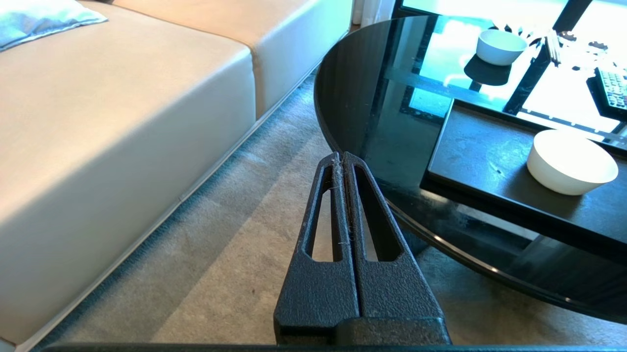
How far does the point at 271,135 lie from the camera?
125.2cm

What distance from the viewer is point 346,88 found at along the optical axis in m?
0.685

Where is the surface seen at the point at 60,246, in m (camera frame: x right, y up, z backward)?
(-0.439, -0.112, -0.549)

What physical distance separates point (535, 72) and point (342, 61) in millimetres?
486

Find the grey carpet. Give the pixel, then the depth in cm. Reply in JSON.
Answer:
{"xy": [221, 254], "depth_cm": 88.9}

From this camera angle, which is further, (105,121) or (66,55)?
(66,55)

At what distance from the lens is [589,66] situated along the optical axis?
0.821 metres

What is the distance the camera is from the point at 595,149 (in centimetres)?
50.9

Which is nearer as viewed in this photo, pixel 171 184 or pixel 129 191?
pixel 129 191

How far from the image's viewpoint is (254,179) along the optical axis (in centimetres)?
110.2

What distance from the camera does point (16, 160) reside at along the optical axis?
1.669 feet

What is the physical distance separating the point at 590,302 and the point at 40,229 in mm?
778

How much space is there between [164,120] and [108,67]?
0.207m

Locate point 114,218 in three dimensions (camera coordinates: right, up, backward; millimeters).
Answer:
(-401, -74, -639)

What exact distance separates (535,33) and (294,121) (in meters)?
0.855

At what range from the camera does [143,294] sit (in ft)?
2.622

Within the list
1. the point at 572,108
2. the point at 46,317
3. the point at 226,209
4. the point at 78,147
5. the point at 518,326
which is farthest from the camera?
the point at 226,209

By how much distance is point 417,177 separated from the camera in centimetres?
51.4
